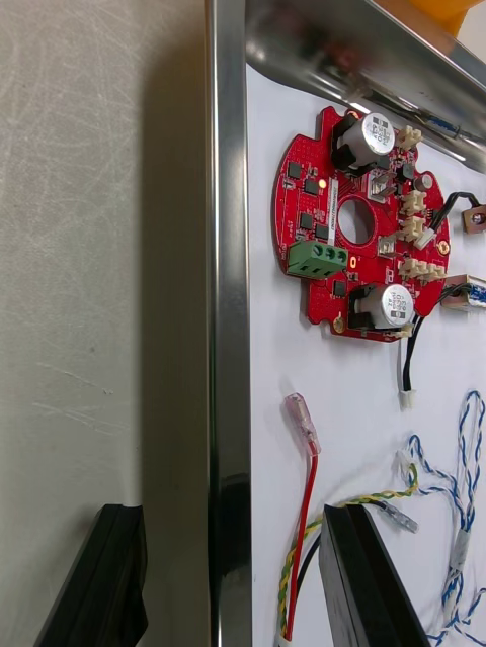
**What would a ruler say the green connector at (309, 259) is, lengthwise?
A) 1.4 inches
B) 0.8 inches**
B

